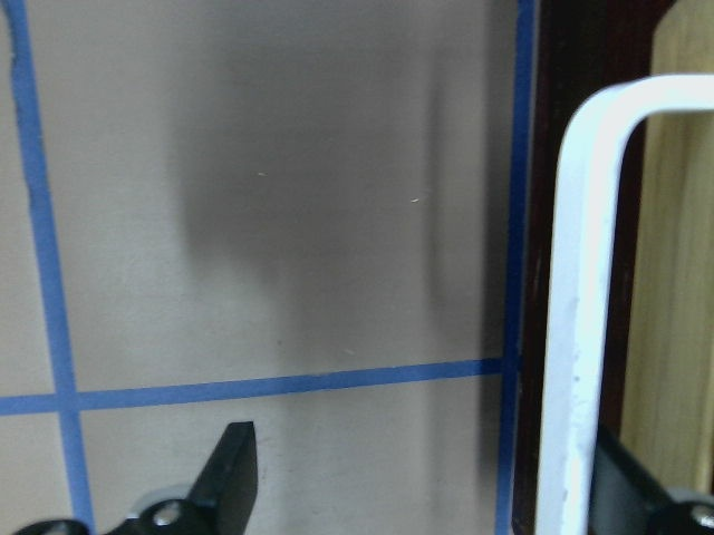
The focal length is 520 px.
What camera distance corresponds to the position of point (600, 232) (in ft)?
0.446

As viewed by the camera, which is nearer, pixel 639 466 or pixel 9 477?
pixel 639 466

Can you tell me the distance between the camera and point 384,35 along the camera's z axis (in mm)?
269

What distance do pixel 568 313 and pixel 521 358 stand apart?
0.642 ft

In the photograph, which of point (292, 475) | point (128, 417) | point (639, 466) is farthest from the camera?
point (292, 475)

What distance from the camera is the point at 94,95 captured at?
0.239 metres

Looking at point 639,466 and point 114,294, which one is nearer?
point 639,466

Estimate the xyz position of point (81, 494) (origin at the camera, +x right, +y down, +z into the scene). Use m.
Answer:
(-0.152, 0.122, 0.278)

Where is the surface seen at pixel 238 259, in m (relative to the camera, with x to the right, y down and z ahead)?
(-0.067, -0.004, 0.274)

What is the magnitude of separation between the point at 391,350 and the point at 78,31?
224 mm

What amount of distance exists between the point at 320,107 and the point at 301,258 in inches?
3.15

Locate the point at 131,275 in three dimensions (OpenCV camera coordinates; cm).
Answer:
(-11.7, 0.5, 26.1)

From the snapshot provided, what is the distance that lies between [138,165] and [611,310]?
0.221 metres

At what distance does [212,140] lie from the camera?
0.259 meters

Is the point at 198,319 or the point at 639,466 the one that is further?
the point at 198,319

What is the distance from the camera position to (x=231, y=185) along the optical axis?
267 mm

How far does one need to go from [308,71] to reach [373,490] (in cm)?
24.8

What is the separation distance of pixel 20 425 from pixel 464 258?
0.829 ft

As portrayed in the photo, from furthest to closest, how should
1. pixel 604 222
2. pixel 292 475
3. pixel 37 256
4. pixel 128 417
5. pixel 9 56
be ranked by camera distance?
pixel 292 475 > pixel 128 417 > pixel 37 256 > pixel 9 56 > pixel 604 222

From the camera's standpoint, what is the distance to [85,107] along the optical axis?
0.240 meters

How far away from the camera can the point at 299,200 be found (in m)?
0.279

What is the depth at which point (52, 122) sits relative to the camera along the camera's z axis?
0.238 meters

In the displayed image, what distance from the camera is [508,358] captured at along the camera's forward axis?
0.324 m
